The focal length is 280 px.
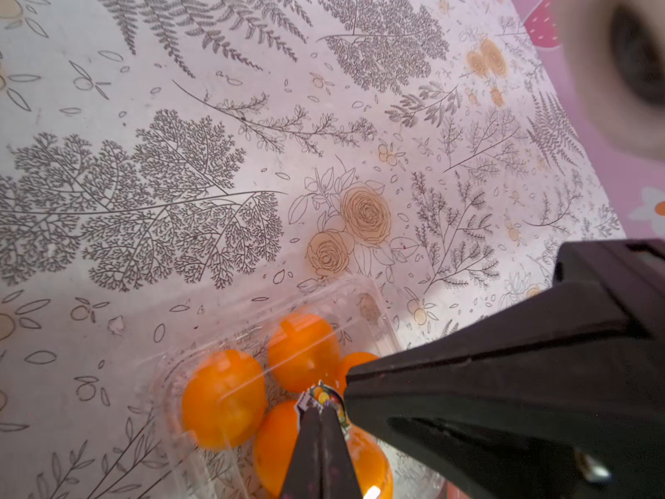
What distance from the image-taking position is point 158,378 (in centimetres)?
11.1

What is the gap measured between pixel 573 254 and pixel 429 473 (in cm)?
13.6

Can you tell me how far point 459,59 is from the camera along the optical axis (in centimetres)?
29.5

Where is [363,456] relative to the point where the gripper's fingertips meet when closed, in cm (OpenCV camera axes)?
(1.6, 2.7, 2.0)

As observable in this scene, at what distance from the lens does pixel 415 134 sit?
0.765 ft

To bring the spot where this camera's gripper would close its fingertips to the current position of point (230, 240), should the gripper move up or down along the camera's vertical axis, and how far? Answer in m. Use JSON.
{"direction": "up", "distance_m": 0.057}

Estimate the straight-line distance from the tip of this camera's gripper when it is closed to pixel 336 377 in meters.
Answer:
0.033

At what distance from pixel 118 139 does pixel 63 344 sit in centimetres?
8.6

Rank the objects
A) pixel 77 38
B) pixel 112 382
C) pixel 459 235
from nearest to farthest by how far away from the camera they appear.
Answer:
pixel 112 382 < pixel 77 38 < pixel 459 235

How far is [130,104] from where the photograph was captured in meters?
0.135

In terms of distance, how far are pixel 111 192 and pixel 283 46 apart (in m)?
0.141

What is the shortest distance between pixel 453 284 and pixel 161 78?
0.219 m

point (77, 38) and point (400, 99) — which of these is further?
point (400, 99)

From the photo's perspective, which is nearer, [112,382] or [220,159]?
[112,382]

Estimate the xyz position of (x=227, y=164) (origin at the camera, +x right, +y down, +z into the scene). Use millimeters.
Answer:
(-57, -42, 150)

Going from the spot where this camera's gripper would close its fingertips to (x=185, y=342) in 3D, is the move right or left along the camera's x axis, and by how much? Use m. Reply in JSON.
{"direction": "left", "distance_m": 0.061}

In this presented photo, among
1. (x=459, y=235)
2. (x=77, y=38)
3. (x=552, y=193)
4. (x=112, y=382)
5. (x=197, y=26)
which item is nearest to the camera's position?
(x=112, y=382)

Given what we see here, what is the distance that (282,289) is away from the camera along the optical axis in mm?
146

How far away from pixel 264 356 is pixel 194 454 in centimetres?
4.4

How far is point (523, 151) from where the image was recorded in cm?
30.9

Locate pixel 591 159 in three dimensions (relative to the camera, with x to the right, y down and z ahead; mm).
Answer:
(366, -119, 411)

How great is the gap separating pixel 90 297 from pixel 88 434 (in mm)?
48

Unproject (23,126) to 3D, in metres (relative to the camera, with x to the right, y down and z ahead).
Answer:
(-0.128, -0.048, 0.113)

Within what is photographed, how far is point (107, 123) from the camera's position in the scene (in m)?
0.128

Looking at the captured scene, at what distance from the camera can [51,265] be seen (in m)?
0.105

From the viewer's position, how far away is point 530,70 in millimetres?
368

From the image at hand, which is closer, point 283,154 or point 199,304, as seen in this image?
point 199,304
